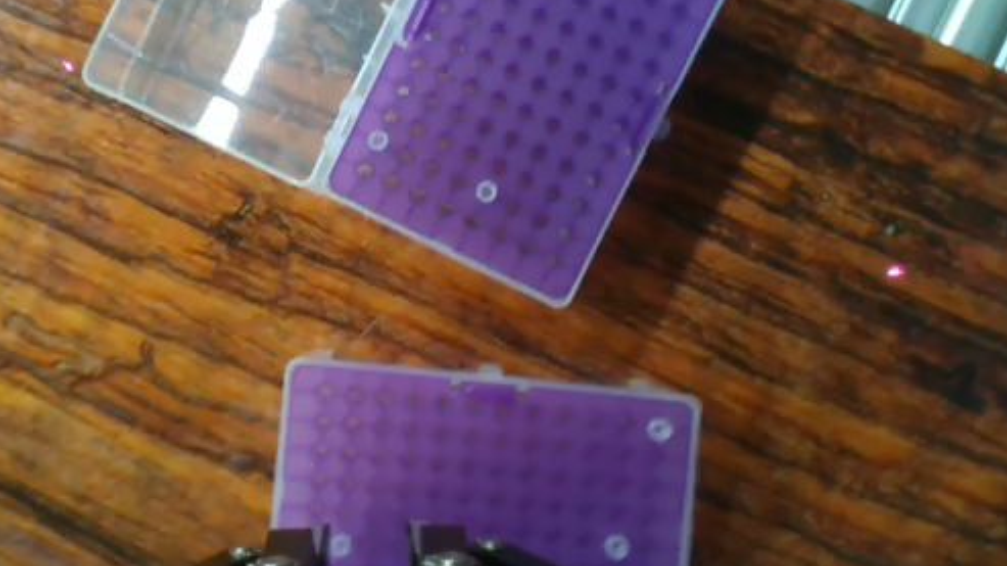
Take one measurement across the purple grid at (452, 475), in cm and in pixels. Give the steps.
Actual size ≈ 12.4 cm
Endpoints: (279, 462), (690, 495)
Size in the image = √((690 - 279)² + (495 - 462)²) = 412 px
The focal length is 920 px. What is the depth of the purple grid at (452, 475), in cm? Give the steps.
Distance from the camera = focal length · actual size / size in the image = 920 · 12.4 / 412 = 27.7 cm
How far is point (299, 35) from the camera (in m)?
0.315
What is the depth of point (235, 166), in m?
0.318
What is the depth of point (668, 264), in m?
0.313
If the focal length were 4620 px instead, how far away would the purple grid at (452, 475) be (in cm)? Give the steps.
Distance from the camera = focal length · actual size / size in the image = 4620 · 12.4 / 412 = 139.0 cm
